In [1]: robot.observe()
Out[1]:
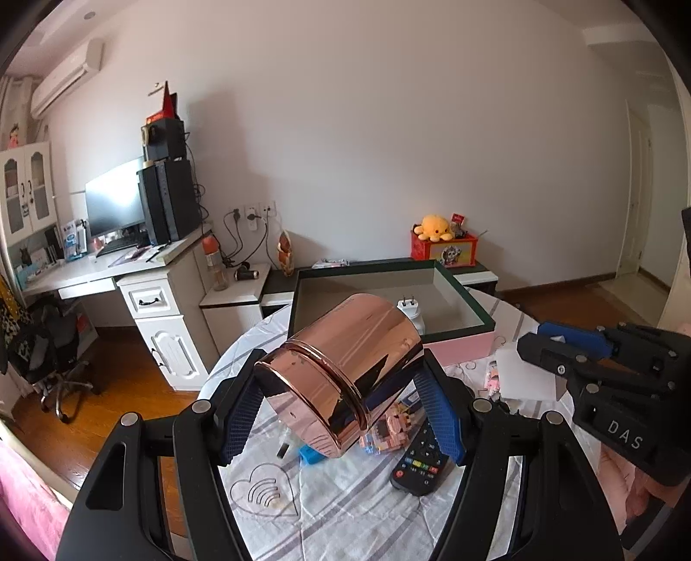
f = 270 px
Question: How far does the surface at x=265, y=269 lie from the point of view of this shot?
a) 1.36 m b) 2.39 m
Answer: a

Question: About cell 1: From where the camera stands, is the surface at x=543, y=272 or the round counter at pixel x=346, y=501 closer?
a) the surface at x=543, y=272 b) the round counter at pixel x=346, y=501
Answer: b

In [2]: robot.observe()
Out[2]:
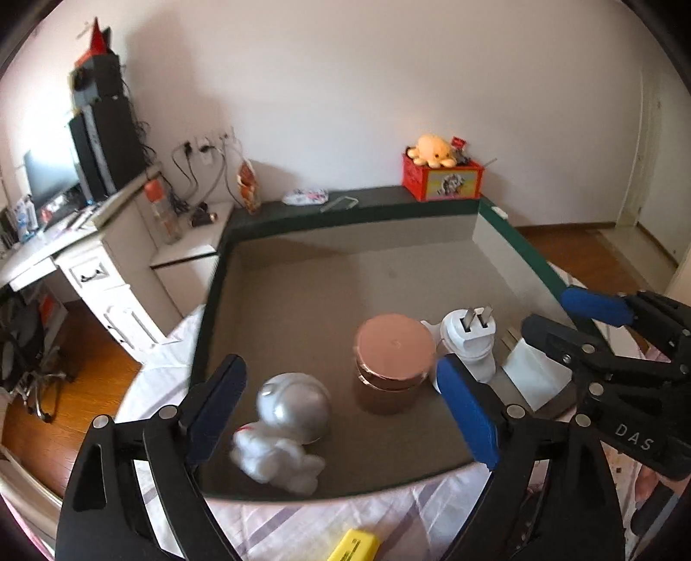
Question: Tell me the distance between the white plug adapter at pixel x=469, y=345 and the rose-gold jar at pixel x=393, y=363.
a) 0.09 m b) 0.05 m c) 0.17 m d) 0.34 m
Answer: b

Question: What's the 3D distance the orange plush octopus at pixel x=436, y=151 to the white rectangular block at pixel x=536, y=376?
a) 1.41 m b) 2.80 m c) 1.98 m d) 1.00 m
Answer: d

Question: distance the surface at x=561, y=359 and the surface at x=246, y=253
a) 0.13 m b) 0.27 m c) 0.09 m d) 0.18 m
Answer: b

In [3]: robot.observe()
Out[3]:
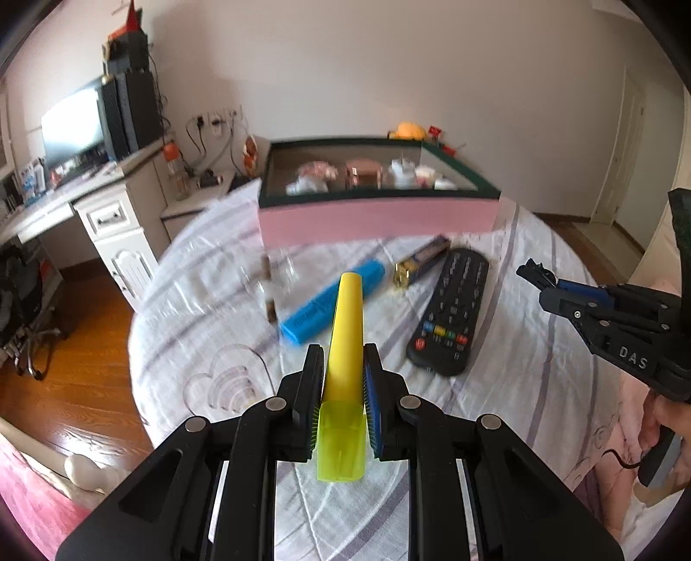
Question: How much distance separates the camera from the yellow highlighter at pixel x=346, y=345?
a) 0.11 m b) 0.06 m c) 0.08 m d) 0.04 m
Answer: a

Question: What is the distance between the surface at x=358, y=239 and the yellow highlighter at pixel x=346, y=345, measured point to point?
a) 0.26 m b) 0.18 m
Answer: b

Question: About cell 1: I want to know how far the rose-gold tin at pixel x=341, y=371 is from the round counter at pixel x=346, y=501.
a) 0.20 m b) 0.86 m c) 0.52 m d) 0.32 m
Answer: a

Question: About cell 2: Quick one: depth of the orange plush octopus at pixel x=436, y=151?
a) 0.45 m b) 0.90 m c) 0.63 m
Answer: b

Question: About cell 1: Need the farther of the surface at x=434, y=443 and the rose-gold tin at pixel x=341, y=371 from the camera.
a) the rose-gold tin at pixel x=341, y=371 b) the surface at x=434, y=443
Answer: b

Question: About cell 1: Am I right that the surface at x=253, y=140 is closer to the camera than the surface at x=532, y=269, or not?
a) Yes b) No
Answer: a

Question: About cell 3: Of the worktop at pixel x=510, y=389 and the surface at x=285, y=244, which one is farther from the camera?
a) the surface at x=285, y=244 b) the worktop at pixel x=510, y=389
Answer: a

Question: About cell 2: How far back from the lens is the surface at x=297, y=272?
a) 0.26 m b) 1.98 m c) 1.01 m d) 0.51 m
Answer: a

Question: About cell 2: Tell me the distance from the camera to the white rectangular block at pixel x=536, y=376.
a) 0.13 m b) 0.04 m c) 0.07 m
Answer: a

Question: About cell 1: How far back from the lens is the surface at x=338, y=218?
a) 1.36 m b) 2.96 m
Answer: a

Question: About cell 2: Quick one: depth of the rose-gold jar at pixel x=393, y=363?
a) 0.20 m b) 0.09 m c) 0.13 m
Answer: c

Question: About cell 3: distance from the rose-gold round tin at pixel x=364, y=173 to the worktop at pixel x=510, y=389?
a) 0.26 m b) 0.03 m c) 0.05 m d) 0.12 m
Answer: a

